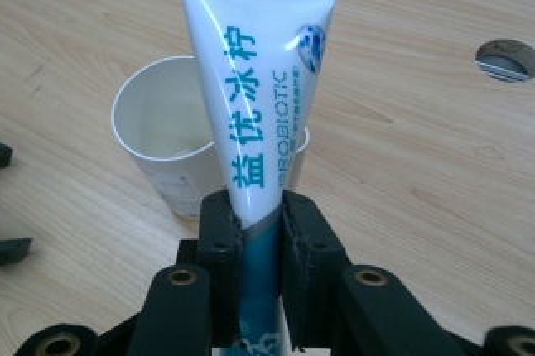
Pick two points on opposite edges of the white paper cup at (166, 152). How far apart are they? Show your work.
Actual size ≈ 10.4 cm
Edge pixels: (147, 67), (182, 216)
Size in pixels = √((182 − 147)² + (216 − 67)²) = 153 px
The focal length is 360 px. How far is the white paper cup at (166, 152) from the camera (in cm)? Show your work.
Depth = focal length × actual size ÷ size in pixels = 360 × 10.4 ÷ 153 = 24.5 cm
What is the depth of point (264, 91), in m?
0.088
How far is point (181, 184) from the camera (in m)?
0.218
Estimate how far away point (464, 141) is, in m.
0.281
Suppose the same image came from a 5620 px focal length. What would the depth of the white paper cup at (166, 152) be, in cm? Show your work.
Depth = focal length × actual size ÷ size in pixels = 5620 × 10.4 ÷ 153 = 382.0 cm
